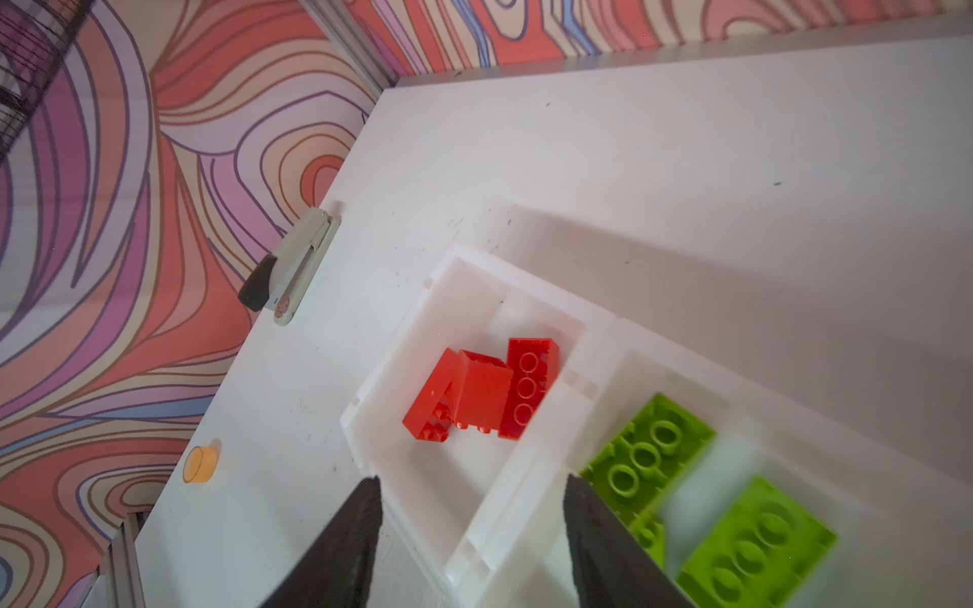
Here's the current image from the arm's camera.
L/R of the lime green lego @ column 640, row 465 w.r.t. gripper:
Right
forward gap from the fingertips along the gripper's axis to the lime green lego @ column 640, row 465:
5.6 cm
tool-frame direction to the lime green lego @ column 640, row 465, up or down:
Down
